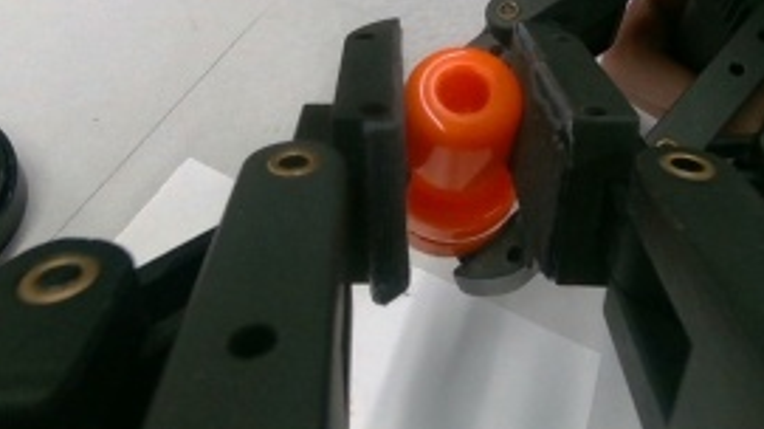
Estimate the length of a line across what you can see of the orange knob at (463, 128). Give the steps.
Actual size ≈ 3.6 cm
Endpoints: (463, 49), (463, 252)
Size in the image = 252 − 49 = 203 px
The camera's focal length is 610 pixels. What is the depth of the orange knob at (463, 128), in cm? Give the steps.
Depth = focal length × actual size ÷ size in the image = 610 × 3.6 ÷ 203 = 10.8 cm
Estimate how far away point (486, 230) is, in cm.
10.6
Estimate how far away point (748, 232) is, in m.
0.06
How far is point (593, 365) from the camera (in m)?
0.19
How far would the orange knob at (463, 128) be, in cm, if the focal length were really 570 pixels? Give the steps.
Depth = focal length × actual size ÷ size in the image = 570 × 3.6 ÷ 203 = 10.1 cm
